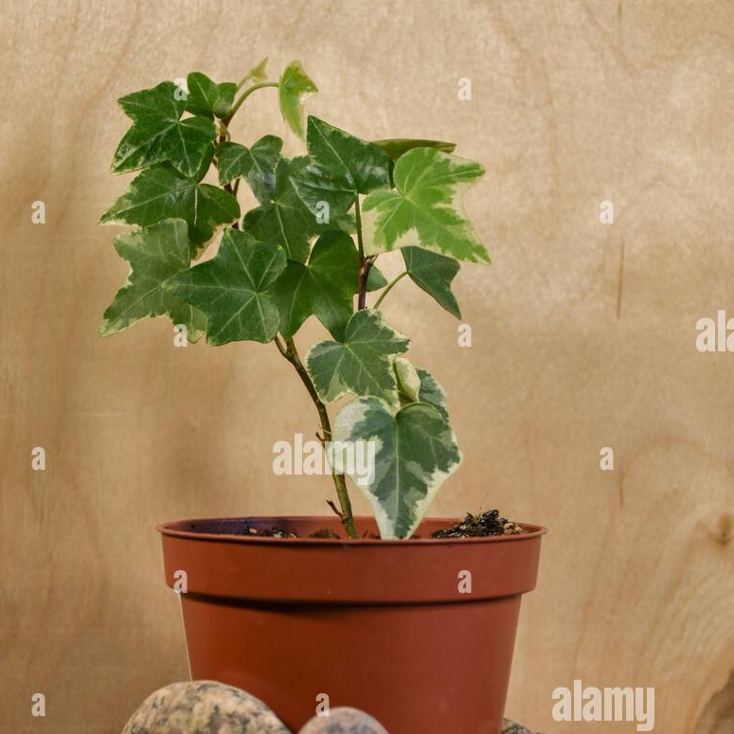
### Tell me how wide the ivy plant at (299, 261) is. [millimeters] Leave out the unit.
134

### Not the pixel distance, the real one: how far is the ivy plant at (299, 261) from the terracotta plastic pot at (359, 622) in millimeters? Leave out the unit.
125

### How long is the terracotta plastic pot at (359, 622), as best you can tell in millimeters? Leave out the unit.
116

